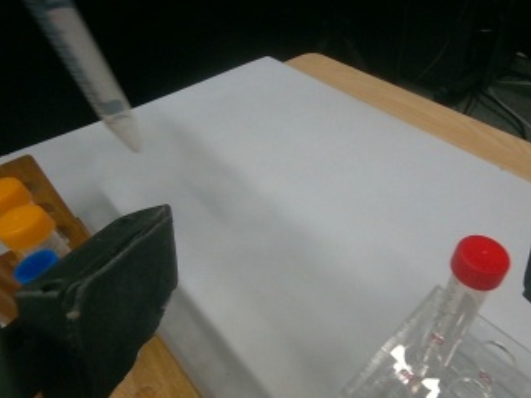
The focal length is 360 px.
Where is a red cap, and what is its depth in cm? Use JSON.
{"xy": [480, 257], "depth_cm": 14.1}
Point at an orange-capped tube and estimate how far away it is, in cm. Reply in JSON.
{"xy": [24, 228], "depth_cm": 16.1}
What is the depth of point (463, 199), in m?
0.341
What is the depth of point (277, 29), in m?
1.304
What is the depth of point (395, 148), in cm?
40.2
